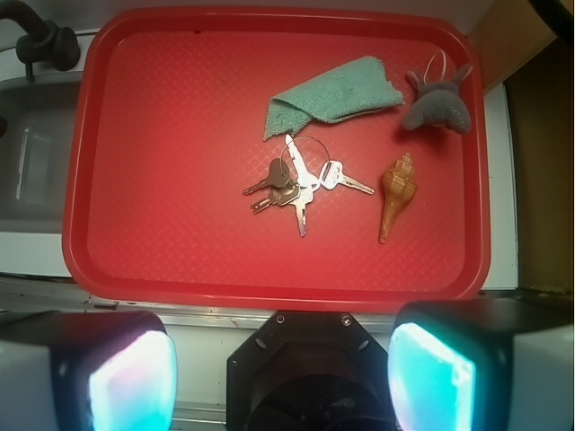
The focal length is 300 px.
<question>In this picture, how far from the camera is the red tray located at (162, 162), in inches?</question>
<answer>11.6</answer>
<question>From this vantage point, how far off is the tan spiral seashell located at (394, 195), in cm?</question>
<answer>27.6</answer>
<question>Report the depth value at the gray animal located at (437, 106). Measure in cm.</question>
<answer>25.8</answer>
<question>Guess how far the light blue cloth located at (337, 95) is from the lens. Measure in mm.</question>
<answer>293</answer>
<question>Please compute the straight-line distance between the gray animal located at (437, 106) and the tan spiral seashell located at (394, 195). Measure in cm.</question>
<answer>8.8</answer>
